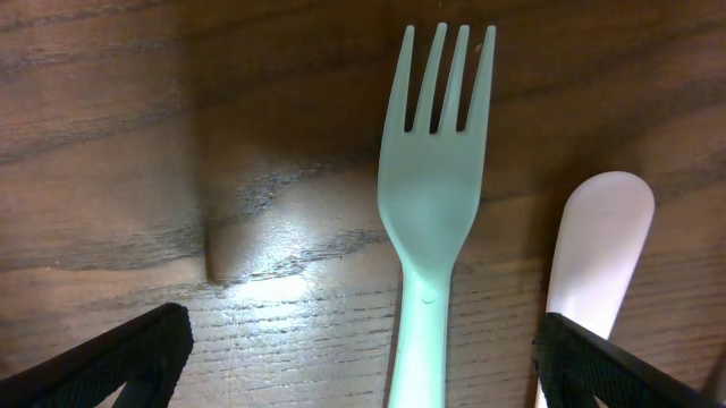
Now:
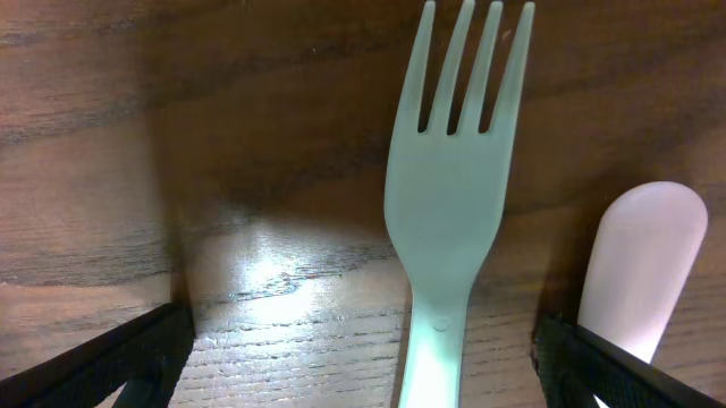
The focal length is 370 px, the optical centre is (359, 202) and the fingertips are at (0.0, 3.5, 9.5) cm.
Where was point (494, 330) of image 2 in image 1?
[476, 304]
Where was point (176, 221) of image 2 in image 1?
[198, 211]
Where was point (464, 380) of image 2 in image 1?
[451, 351]
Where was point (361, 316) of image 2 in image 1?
[360, 293]
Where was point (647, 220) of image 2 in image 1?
[603, 206]
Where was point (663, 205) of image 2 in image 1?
[616, 193]
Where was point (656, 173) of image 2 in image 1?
[613, 164]
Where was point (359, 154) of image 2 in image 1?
[355, 151]
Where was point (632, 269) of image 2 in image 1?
[592, 248]
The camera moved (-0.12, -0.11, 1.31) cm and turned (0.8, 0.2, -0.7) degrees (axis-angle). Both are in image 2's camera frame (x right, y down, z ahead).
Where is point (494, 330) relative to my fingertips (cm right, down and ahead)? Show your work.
Same point in image 1: (476, 304)
Lens distortion: small
Without the rotation = (476, 304) rotated by (-0.8, -0.2, 0.7) degrees = (474, 311)
Shift in x = 474 - 494 = -20 px
Pixels from centre = 474 - 359 = 115 px
Depth = (focal length * move right - pixels from centre * move ahead) / shift = (370 * (-0.12) - 115 * 1.31) / (-20) = (-44.4 - 150.65) / (-20) = -195.05 / (-20) = 9.8 cm
Right of the camera = (x - centre x) * depth / focal length = (494 - 359) * 9.8 / 370 = 3.6 cm
Down from the camera = (y - centre y) * depth / focal length = (330 - 202) * 9.8 / 370 = 3.4 cm
From the fingertips = (right, down, depth) - fingertips = (3.6, 3.4, 9.8) - (0.0, 3.5, 9.5) = (3.6, -0.1, 0.3) cm
Is that point where the fingertips would close? maybe
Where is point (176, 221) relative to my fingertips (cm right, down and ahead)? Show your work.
Same point in image 1: (198, 211)
Lens distortion: small
Without the rotation = (198, 211) rotated by (-0.8, -0.2, 0.7) degrees = (196, 214)
Shift in x = 196 - 176 = 20 px
Pixels from centre = 196 - 359 = -163 px
Depth = (focal length * move right - pixels from centre * move ahead) / shift = (370 * (-0.12) - (-163) * 1.31) / 20 = (-44.4 - (-213.53)) / 20 = 169.13 / 20 = 8.5 cm
Right of the camera = (x - centre x) * depth / focal length = (176 - 359) * 8.5 / 370 = -4.2 cm
Down from the camera = (y - centre y) * depth / focal length = (221 - 202) * 8.5 / 370 = 0.4 cm
From the fingertips = (right, down, depth) - fingertips = (-4.2, 0.4, 8.5) - (0.0, 3.5, 9.5) = (-4.2, -3.1, -1.0) cm
Is that point where the fingertips would close? no
